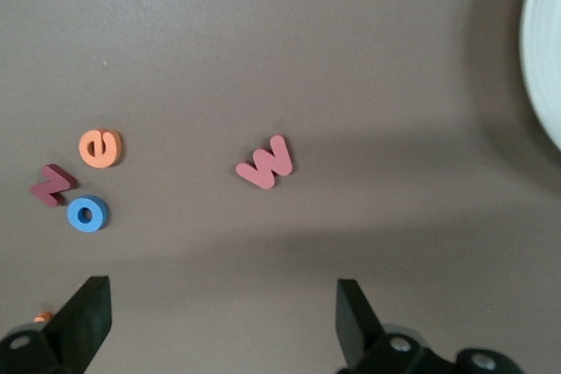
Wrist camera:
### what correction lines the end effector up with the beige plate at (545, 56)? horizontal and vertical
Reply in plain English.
The offset is 170 millimeters to the right and 103 millimeters up.

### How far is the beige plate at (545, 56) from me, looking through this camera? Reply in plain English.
208 millimeters from the camera.

